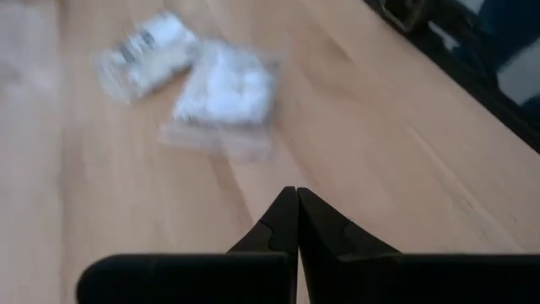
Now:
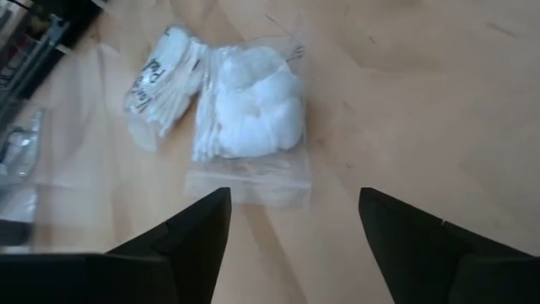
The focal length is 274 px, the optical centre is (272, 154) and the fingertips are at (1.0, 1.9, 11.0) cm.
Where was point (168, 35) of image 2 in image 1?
[164, 17]
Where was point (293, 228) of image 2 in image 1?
[250, 174]
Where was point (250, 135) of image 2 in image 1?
[232, 106]
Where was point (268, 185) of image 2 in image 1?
[235, 144]
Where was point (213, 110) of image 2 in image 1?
[204, 83]
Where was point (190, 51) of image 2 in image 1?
[185, 37]
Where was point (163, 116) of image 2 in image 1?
[145, 79]
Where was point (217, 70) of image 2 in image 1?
[212, 57]
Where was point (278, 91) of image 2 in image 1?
[260, 81]
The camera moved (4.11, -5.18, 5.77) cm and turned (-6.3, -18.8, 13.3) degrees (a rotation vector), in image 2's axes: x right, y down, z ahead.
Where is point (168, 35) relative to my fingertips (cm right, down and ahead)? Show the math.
Same point in image 1: (164, 17)
Lens distortion: small
Without the rotation = (164, 17) rotated by (6.3, 18.8, -13.3) degrees = (225, 10)
Shift in x = 225 - 168 = 57 px
Pixels from centre = 225 - 272 = -47 px
Depth = (focal length * move right - pixels from centre * move ahead) / shift = (274 * 4.11 - (-47) * 5.77) / 57 = (1126.14 - (-271.19)) / 57 = 1397.33 / 57 = 24.5 cm
Right of the camera = (x - centre x) * depth / focal length = (168 - 272) * 24.5 / 274 = -9.3 cm
Down from the camera = (y - centre y) * depth / focal length = (35 - 154) * 24.5 / 274 = -10.6 cm
From the fingertips = (right, down, depth) - fingertips = (-9.3, -10.6, 24.5) - (1.0, 1.9, 11.0) = (-10.3, -12.5, 13.5) cm
Between the fingers? no
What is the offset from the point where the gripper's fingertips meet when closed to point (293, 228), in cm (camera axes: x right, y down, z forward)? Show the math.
Same point in image 1: (250, 174)
Lens distortion: small
Without the rotation = (250, 174) rotated by (6.3, 18.8, -13.3) degrees = (342, 138)
Shift in y = 138 - 228 = -90 px
Pixels from centre = 138 - 154 = -16 px
Depth = (focal length * move down - pixels from centre * move ahead) / shift = (274 * (-5.18) - (-16) * 5.77) / (-90) = (-1419.32 - (-92.32)) / (-90) = -1327 / (-90) = 14.7 cm
Right of the camera = (x - centre x) * depth / focal length = (293 - 272) * 14.7 / 274 = 1.1 cm
Down from the camera = (y - centre y) * depth / focal length = (228 - 154) * 14.7 / 274 = 4.0 cm
From the fingertips = (right, down, depth) - fingertips = (1.1, 4.0, 14.7) - (1.0, 1.9, 11.0) = (0.1, 2.1, 3.7) cm
Between the fingers? no
